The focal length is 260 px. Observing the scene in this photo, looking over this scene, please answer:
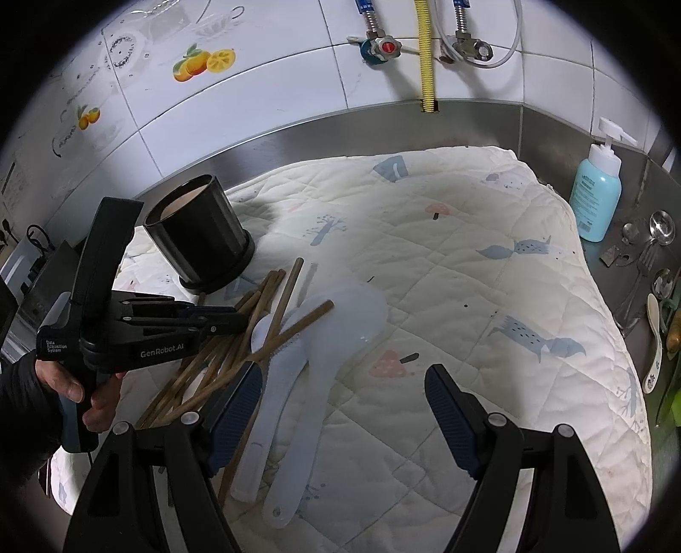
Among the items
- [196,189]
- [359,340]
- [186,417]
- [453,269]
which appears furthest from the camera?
[196,189]

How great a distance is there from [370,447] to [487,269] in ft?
0.600

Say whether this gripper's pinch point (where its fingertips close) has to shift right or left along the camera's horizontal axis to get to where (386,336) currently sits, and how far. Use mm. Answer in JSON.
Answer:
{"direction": "right", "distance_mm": 34}

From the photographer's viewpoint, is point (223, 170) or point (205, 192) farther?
point (223, 170)

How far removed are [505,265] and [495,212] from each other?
0.277 feet

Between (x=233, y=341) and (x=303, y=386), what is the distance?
0.281 ft

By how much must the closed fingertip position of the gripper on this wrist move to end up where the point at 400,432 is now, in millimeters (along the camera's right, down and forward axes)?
(37, 54, 21)

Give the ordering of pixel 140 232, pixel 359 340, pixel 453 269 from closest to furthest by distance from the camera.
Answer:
pixel 359 340 < pixel 453 269 < pixel 140 232

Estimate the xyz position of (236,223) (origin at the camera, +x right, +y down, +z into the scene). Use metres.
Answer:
(-0.125, -0.084, 0.284)

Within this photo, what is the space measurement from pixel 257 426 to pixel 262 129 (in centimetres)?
38.3

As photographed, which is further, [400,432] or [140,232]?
[140,232]

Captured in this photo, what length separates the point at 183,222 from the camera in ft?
0.721

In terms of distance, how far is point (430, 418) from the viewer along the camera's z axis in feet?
0.496

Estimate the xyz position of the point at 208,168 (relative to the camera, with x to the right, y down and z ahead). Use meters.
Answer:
(-0.205, -0.192, 0.331)

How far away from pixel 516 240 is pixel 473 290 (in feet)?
0.298

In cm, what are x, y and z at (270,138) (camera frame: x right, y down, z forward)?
(-10.2, -22.2, 31.5)

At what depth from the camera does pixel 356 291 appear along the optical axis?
23.7 cm

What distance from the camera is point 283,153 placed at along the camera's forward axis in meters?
0.336

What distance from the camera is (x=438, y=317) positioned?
20.0 centimetres

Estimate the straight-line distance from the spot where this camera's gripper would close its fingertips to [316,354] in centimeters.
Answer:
7.8

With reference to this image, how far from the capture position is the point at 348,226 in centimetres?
30.1

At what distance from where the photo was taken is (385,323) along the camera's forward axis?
20.9cm

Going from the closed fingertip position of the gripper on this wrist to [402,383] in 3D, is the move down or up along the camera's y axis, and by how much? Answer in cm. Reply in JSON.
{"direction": "down", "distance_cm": 2.7}

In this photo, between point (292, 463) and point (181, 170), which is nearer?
point (292, 463)

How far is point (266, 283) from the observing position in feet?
0.878

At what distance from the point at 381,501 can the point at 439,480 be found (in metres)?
0.038

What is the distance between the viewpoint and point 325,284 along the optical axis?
0.825ft
